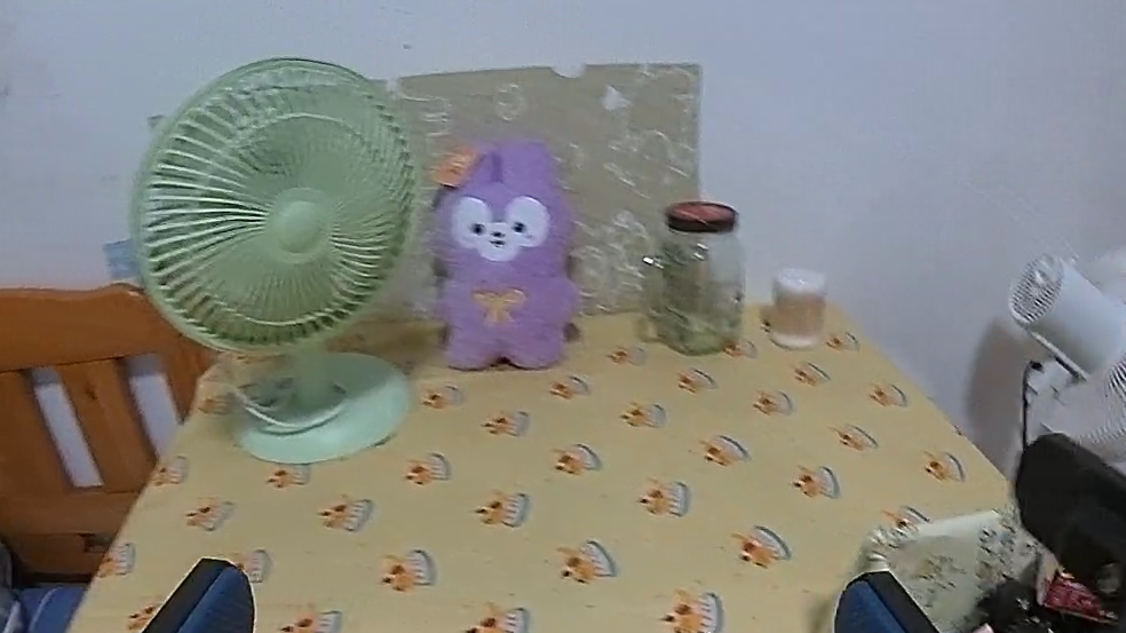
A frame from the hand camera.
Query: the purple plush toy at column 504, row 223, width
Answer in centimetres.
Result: 12.4 cm.
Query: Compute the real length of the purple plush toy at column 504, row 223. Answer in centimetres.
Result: 22.2 cm.
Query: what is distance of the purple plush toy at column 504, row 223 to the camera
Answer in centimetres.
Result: 66.5 cm.
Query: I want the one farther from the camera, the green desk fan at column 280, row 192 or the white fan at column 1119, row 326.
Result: The white fan.
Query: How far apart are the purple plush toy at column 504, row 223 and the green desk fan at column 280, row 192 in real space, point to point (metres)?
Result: 0.268 m.
